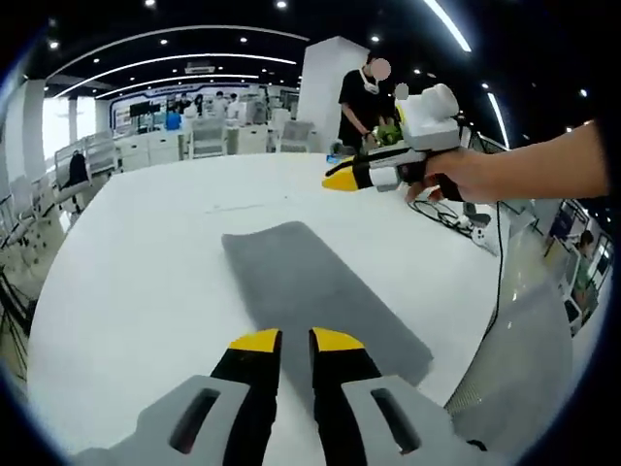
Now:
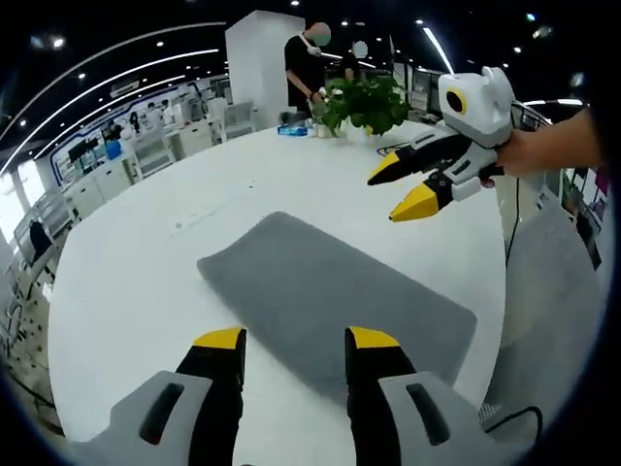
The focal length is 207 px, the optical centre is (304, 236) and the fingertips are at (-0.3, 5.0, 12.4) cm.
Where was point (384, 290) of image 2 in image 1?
[359, 306]
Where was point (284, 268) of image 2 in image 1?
[287, 263]
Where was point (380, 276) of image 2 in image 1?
[359, 294]
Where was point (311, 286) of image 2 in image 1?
[302, 284]
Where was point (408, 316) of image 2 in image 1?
[371, 332]
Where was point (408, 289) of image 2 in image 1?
[377, 311]
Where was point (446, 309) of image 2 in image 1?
[406, 339]
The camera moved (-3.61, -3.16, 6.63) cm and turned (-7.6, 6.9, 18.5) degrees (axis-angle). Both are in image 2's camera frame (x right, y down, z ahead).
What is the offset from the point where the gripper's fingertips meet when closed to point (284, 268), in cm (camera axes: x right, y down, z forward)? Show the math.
Same point in image 1: (287, 263)
Lens distortion: small
Without the rotation = (287, 263) rotated by (7.6, -6.9, -18.5) degrees = (267, 244)
Shift in y = 244 − 268 = -24 px
Pixels from centre = 244 − 236 = 8 px
Depth = (focal length × move down − pixels from centre × move ahead) ÷ shift = (207 × (-3.16) − 8 × 6.63) ÷ (-24) = (-654.12 − 53.04) ÷ (-24) = -707.16 ÷ (-24) = 29.5 cm
Right of the camera = (x − centre x) × depth ÷ focal length = (284 − 304) × 29.5 ÷ 207 = -2.9 cm
Down from the camera = (y − centre y) × depth ÷ focal length = (268 − 236) × 29.5 ÷ 207 = 4.6 cm
Offset = (right, down, depth) − fingertips = (-2.9, 4.6, 29.5) − (-0.3, 5.0, 12.4) = (-2.6, -0.4, 17.1) cm
Would the fingertips close on that exact spot? no
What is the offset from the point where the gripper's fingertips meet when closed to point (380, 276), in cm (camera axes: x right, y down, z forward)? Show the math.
Same point in image 1: (359, 294)
Lens distortion: small
Without the rotation = (359, 294) rotated by (7.6, -6.9, -18.5) degrees = (343, 249)
Shift in x = 343 − 380 = -37 px
Pixels from centre = 343 − 304 = 39 px
Depth = (focal length × move right − pixels from centre × move ahead) ÷ shift = (207 × (-3.61) − 39 × 6.63) ÷ (-37) = (-747.27 − 258.57) ÷ (-37) = -1005.84 ÷ (-37) = 27.2 cm
Right of the camera ≈ 10.8 cm
Down from the camera ≈ 5.5 cm
Offset = (right, down, depth) − fingertips = (10.8, 5.5, 27.2) − (-0.3, 5.0, 12.4) = (11.1, 0.5, 14.8) cm
Would the fingertips close on that exact spot? no
